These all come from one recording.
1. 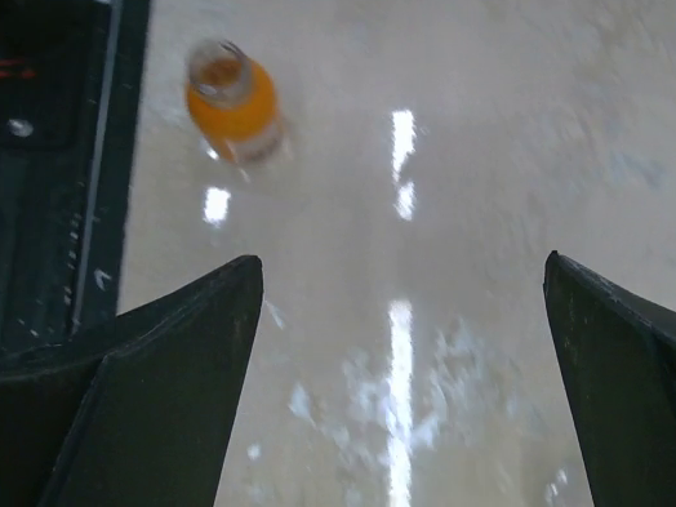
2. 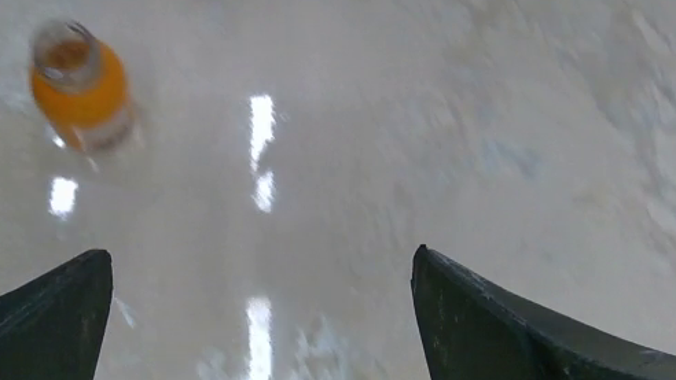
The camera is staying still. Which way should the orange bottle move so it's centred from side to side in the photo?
Right.
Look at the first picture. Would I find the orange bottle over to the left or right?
Left.
